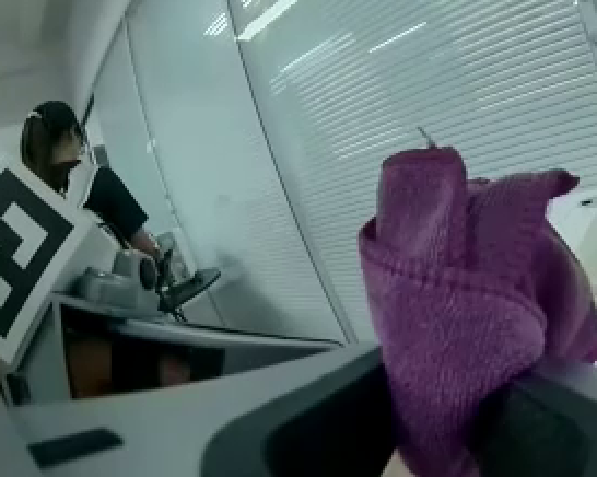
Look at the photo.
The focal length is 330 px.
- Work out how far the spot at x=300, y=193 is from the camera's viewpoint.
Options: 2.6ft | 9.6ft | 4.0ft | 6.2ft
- 4.0ft
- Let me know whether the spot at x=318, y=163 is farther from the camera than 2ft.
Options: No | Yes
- Yes
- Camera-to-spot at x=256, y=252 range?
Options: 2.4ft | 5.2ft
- 5.2ft
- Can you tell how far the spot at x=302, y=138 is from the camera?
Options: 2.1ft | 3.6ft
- 3.6ft
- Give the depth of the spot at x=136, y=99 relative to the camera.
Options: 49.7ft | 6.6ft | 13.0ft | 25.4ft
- 6.6ft
